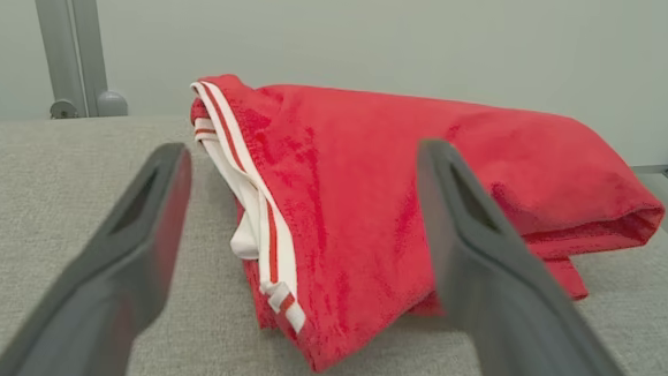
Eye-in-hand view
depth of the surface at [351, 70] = 70.9 cm
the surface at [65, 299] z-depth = 7.4 cm
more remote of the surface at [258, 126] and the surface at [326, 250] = the surface at [258, 126]
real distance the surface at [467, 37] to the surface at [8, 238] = 58.7 cm
